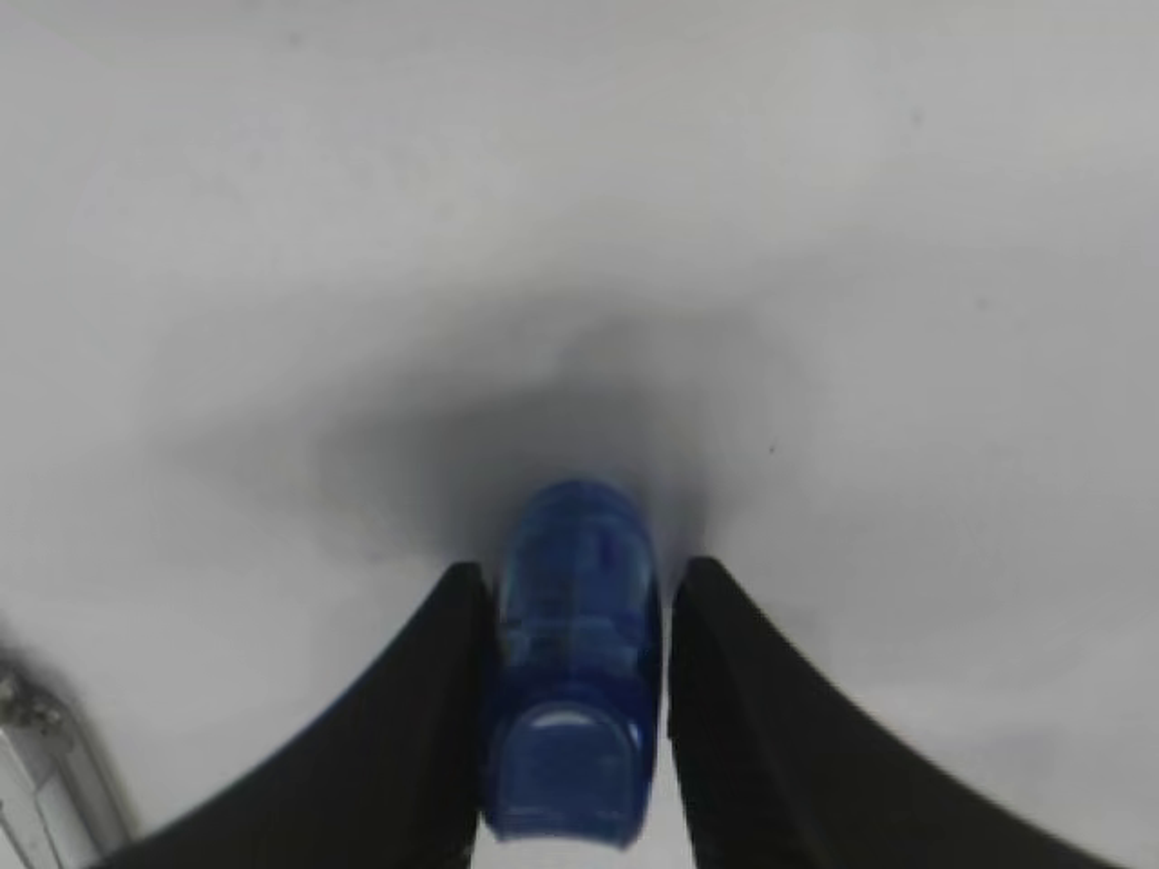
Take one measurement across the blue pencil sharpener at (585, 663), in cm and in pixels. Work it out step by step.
Physical size ≈ 1.8 cm
Edge pixels: (498, 656), (661, 670)
Size in the image = √((661 - 498)² + (670 - 656)²) = 164 px
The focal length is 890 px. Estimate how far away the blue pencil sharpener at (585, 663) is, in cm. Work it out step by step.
Depth = focal length · physical size / size in the image = 890 · 1.8 / 164 = 9.8 cm
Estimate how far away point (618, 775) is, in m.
0.092
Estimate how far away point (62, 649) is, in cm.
13.5
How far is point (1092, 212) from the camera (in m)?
0.102
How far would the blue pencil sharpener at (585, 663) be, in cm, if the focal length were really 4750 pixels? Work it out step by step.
Depth = focal length · physical size / size in the image = 4750 · 1.8 / 164 = 52.1 cm
